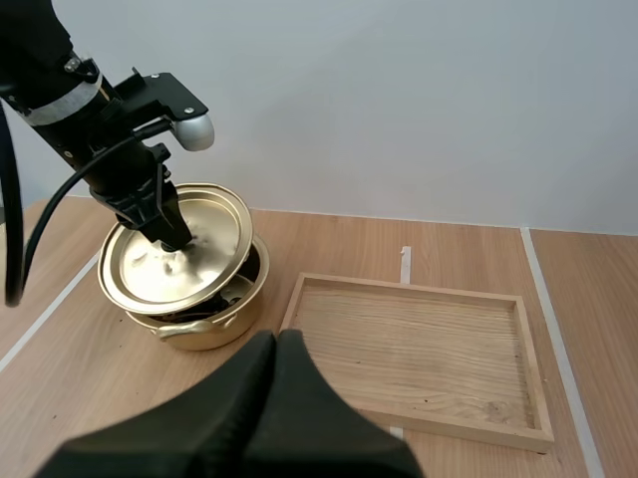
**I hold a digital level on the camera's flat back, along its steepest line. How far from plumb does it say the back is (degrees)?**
41°

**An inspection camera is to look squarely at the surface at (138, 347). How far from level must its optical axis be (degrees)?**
90°

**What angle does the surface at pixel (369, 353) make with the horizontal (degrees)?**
0°

